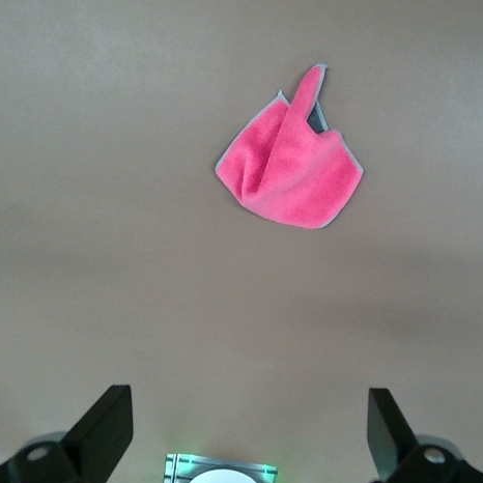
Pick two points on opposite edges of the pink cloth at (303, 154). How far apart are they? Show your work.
True span ≈ 17.0 cm
Opposite edges: (260, 111), (348, 199)
Apparent span = sqrt((348 - 260)^2 + (199 - 111)^2) = 124 px
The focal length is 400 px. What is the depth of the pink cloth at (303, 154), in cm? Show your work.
Distance from the camera = focal length * true span / apparent span = 400 * 17.0 / 124 = 54.8 cm
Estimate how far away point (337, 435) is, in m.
0.687
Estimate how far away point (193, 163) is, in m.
0.556
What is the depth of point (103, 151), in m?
0.549
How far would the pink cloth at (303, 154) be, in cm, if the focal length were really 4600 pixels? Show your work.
Distance from the camera = focal length * true span / apparent span = 4600 * 17.0 / 124 = 630.6 cm
